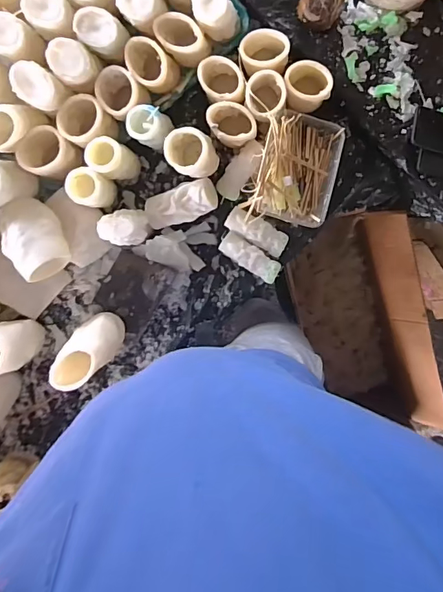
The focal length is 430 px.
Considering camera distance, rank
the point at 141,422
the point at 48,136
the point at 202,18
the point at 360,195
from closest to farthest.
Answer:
the point at 141,422, the point at 202,18, the point at 48,136, the point at 360,195

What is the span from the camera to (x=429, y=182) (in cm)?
63.5

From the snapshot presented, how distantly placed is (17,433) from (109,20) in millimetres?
638

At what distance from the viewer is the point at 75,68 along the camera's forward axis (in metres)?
0.603

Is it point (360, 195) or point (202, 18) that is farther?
point (360, 195)

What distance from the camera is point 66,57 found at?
1.958ft

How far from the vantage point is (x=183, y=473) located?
303 millimetres

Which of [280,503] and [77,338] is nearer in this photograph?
[280,503]

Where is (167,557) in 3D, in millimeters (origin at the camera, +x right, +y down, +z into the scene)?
(-20, 113, 256)

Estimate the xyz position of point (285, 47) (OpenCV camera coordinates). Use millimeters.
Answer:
(95, -380, 586)

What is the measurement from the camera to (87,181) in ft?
2.096

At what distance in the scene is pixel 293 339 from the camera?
701 millimetres

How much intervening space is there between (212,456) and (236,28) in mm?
623

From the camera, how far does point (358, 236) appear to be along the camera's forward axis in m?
0.944

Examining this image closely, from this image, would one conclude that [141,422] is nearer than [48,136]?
Yes

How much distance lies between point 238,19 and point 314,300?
2.045ft

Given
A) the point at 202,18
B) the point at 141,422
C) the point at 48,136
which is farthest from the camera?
the point at 48,136

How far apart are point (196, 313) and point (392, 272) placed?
36.7cm

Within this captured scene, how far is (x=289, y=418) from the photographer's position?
321 millimetres

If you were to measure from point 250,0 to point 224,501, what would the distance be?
2.168 ft

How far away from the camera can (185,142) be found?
27.38 inches

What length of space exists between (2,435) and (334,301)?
0.632 m

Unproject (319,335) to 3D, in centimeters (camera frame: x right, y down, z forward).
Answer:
(22.9, 7.5, 102.9)
